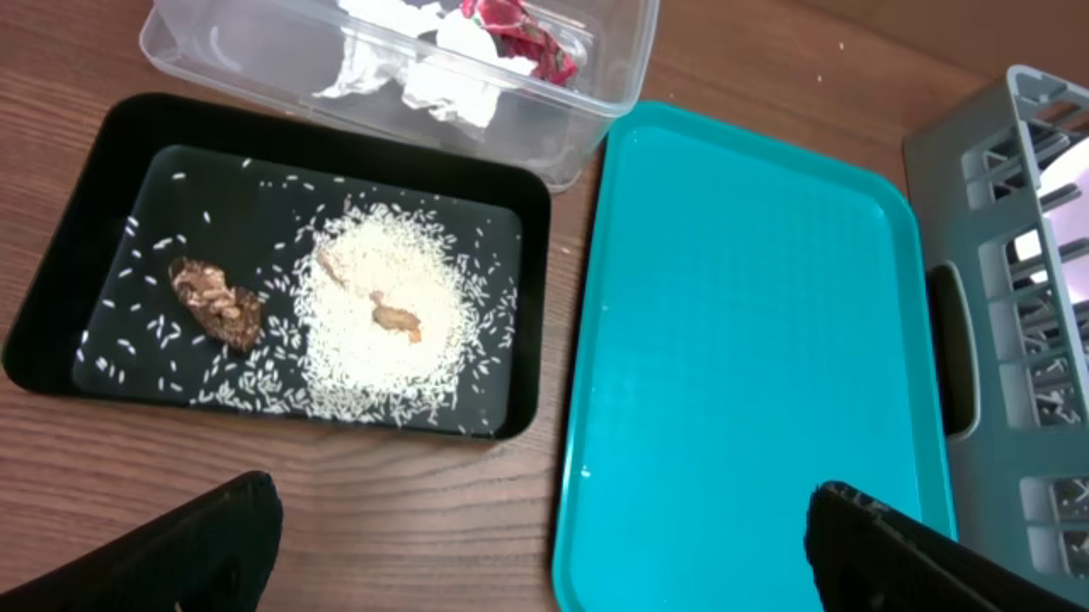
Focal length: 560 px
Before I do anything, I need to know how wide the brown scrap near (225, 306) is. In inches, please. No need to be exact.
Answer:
I'd estimate 1 inch.
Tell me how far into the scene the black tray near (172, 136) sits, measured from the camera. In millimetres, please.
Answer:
350 millimetres or so.
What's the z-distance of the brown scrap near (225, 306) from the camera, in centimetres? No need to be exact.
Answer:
About 31 centimetres.
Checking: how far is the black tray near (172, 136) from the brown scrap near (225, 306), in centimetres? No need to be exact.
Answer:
I get 13 centimetres.
